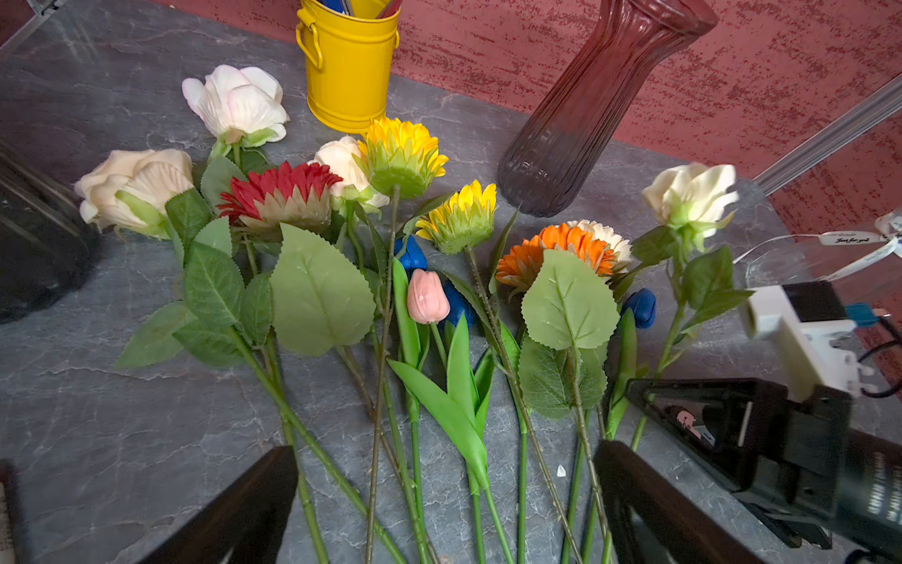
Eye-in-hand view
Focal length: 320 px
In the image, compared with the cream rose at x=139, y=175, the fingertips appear lower.
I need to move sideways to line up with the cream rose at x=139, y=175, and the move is 215 millimetres left.
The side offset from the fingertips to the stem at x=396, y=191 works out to 48 millimetres left.
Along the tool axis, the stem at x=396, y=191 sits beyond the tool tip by 242 millimetres.
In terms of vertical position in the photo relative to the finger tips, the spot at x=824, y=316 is further up.
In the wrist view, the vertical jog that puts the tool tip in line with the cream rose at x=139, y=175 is 50 millimetres up.
